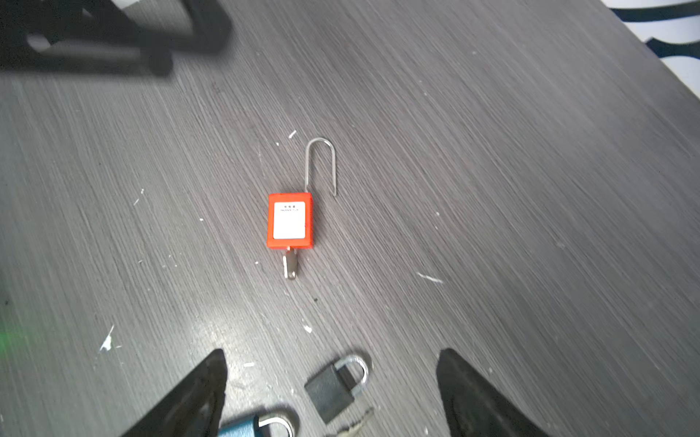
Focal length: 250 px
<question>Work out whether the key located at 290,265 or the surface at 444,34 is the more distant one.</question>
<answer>the surface at 444,34</answer>
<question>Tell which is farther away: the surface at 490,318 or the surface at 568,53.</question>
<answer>the surface at 568,53</answer>
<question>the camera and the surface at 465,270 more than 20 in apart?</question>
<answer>no</answer>
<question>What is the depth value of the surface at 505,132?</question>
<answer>roughly 9.9 in</answer>
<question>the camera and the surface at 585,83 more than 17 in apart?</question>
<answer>no</answer>
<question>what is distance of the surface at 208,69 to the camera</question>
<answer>roughly 10.8 in</answer>
